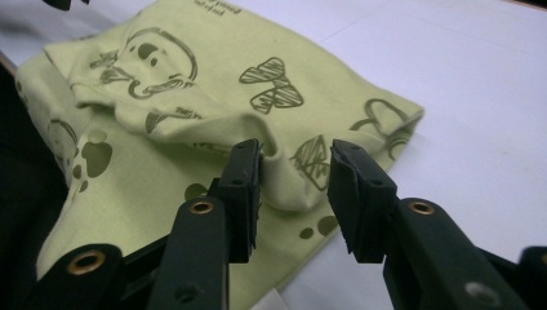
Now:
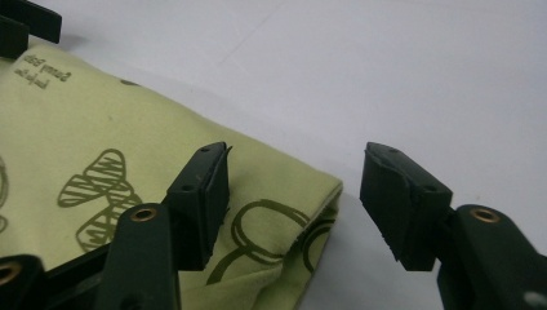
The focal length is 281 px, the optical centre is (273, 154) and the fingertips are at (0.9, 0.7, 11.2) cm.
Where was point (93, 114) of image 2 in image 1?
[262, 36]
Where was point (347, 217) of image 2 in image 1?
[425, 134]
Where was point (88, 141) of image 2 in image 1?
[259, 50]
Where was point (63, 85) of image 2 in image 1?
[236, 16]
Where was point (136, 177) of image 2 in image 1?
[292, 76]
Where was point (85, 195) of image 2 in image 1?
[259, 79]
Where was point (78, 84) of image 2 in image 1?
[247, 17]
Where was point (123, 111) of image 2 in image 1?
[284, 38]
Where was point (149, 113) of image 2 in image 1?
[301, 42]
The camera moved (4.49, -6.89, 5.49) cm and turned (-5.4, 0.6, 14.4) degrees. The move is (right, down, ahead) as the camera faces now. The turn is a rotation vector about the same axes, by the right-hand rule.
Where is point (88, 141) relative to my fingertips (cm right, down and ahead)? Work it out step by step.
Match in image 1: (259, 50)
Lens distortion: small
With the camera's turn undone = (259, 50) rotated by (5.4, -0.6, -14.4) degrees = (226, 26)
Parallax in x = 226 − 88 = 138 px
Pixels from centre = 226 − 273 = -47 px
Depth = (focal length × move right − pixels from centre × move ahead) ÷ parallax = (281 × 4.49 − (-47) × 5.49) ÷ 138 = (1261.69 − (-258.03)) ÷ 138 = 1519.72 ÷ 138 = 11.0 cm
Right of the camera = (x − centre x) × depth ÷ focal length = (88 − 273) × 11.0 ÷ 281 = -7.2 cm
Down from the camera = (y − centre y) × depth ÷ focal length = (141 − 154) × 11.0 ÷ 281 = -0.5 cm
From the fingertips = (right, down, depth) − fingertips = (-7.2, -0.5, 11.0) − (0.9, 0.7, 11.2) = (-8.1, -1.2, -0.2) cm
Between the fingers? no
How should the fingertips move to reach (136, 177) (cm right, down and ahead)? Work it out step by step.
Match in image 1: (292, 76)
Lens distortion: small
With the camera's turn undone = (292, 76) rotated by (5.4, -0.6, -14.4) degrees = (266, 45)
Parallax in y = 45 − 177 = -132 px
Pixels from centre = 45 − 154 = -109 px
Depth = (focal length × move down − pixels from centre × move ahead) ÷ parallax = (281 × (-6.89) − (-109) × 5.49) ÷ (-132) = (-1936.09 − (-598.41)) ÷ (-132) = -1337.68 ÷ (-132) = 10.1 cm
Right of the camera = (x − centre x) × depth ÷ focal length = (136 − 273) × 10.1 ÷ 281 = -4.9 cm
Down from the camera = (y − centre y) × depth ÷ focal length = (177 − 154) × 10.1 ÷ 281 = 0.8 cm
From the fingertips = (right, down, depth) − fingertips = (-4.9, 0.8, 10.1) − (0.9, 0.7, 11.2) = (-5.8, 0.1, -1.1) cm
Between the fingers? no
